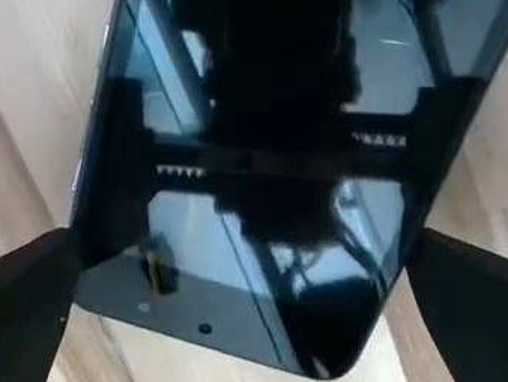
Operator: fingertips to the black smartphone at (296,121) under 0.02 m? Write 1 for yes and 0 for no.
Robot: 0
